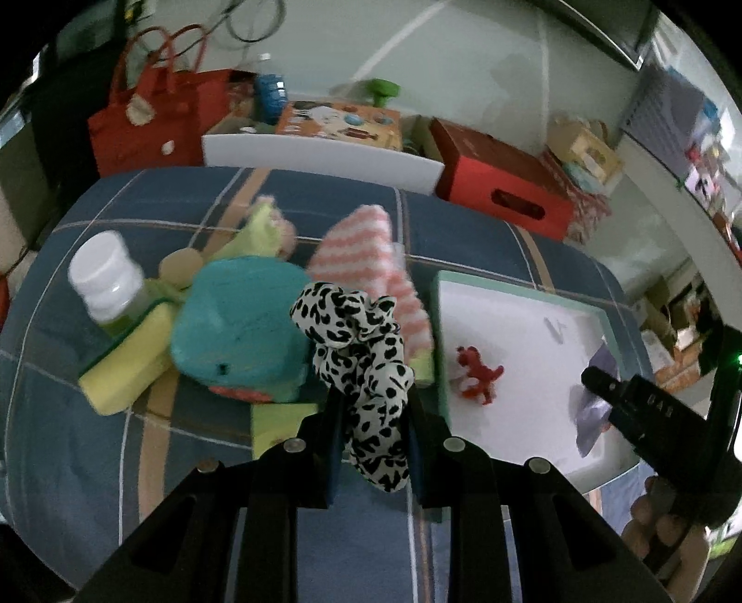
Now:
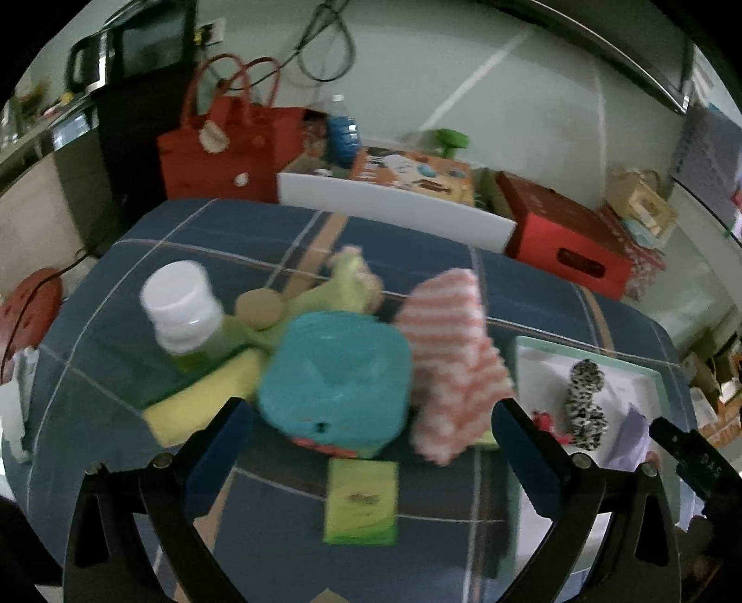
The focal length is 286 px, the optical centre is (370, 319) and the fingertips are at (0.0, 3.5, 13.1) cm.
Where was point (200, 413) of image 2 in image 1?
[125, 373]
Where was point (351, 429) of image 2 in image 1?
[251, 368]
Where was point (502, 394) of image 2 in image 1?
[417, 326]
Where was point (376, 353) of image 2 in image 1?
[274, 290]
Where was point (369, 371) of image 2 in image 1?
[266, 309]
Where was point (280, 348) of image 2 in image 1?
[188, 297]
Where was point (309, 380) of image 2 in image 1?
[211, 324]
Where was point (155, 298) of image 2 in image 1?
[78, 271]
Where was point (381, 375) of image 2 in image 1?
[278, 312]
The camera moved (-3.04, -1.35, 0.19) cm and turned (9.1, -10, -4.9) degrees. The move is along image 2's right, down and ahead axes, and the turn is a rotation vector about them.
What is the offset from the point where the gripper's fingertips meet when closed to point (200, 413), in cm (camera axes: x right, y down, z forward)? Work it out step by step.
Same point in image 1: (125, 373)
Lens distortion: too large to triangulate
Estimated depth ≈ 14.8 cm
Right of the camera ≈ -10.5 cm
Down from the camera ≈ 5.9 cm
From the fingertips = (right, down, depth) - fingertips = (-10.5, 5.9, 14.8) - (0.0, 3.5, 13.1) = (-10.5, 2.4, 1.7) cm
Between the fingers? no
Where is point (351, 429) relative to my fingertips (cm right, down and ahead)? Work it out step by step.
Same point in image 1: (251, 368)
Lens distortion: too large to triangulate
Estimated depth ≈ 13.9 cm
Right of the camera ≈ -0.9 cm
Down from the camera ≈ 5.6 cm
From the fingertips = (right, down, depth) - fingertips = (-0.9, 5.6, 13.9) - (0.0, 3.5, 13.1) = (-0.9, 2.1, 0.8) cm
Between the fingers? no
